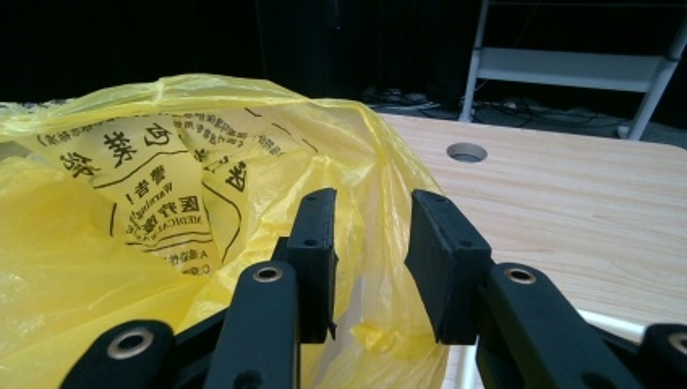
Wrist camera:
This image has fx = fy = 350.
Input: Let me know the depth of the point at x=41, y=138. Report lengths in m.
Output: Roughly 0.164m
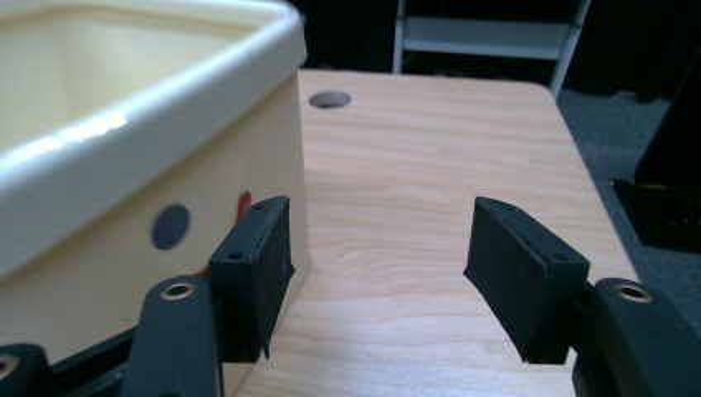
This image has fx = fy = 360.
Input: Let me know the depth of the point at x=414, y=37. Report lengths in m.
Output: Roughly 1.708m
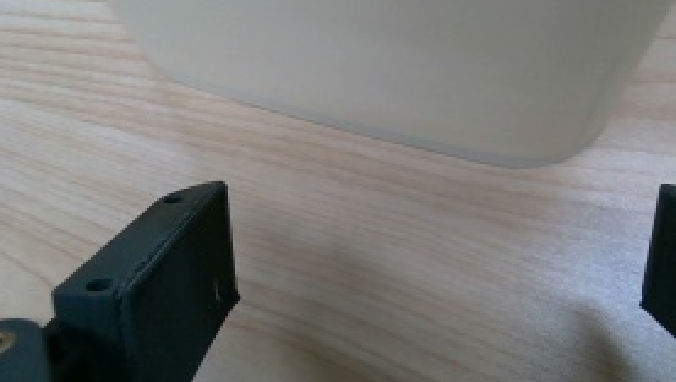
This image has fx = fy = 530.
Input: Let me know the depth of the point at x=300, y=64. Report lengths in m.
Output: Roughly 0.123m
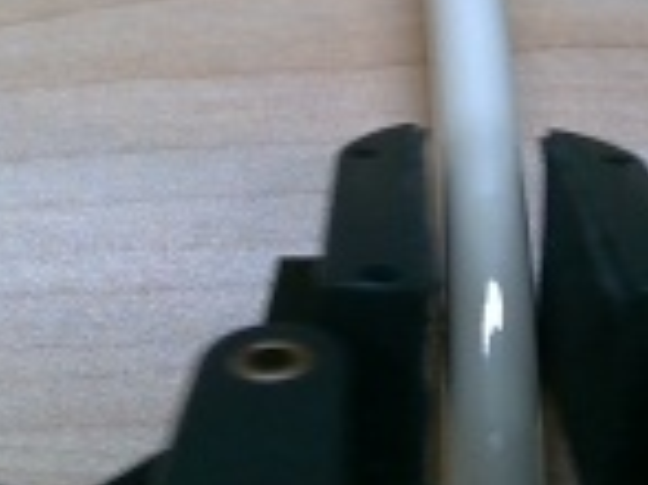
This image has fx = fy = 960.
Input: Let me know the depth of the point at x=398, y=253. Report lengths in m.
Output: Roughly 0.076m
